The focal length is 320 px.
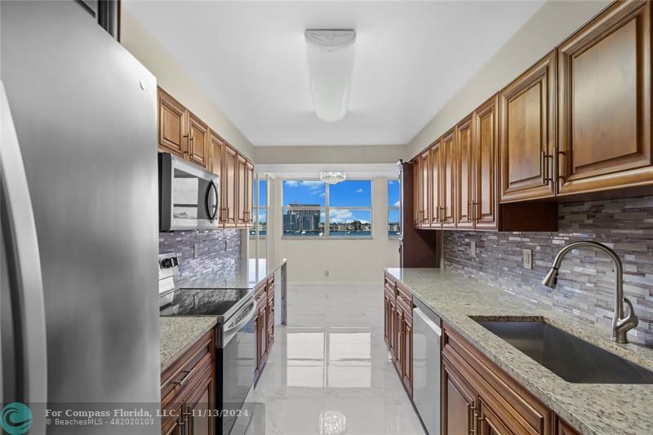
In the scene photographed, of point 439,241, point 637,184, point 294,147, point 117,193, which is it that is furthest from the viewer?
point 294,147

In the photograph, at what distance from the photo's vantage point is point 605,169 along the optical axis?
1123 mm

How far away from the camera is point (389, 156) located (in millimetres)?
4746

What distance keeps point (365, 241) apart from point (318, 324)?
3.16 meters

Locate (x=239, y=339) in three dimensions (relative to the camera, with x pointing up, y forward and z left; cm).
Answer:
(-77, 201, 55)

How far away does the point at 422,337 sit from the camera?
2086 millimetres

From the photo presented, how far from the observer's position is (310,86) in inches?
105

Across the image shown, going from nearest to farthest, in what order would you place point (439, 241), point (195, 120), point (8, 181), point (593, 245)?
point (8, 181), point (593, 245), point (195, 120), point (439, 241)

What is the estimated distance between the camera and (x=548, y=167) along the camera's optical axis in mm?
1421

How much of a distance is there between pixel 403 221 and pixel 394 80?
171 centimetres

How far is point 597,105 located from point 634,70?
6.1 inches

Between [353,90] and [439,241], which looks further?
[439,241]

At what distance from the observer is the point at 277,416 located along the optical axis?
2.32 meters

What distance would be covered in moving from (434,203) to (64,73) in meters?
2.92

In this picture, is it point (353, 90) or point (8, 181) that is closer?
point (8, 181)

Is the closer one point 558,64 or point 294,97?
point 558,64

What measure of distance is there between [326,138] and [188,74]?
2.17 m

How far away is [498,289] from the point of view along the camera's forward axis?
2381 millimetres

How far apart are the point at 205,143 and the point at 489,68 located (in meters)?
2.20

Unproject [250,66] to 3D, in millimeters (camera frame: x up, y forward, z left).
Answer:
(1114, 2352, 563)

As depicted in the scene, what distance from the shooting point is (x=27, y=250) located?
1.41 feet

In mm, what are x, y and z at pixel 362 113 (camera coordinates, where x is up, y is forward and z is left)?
(1101, 3387, -386)

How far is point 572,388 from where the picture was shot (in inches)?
38.0
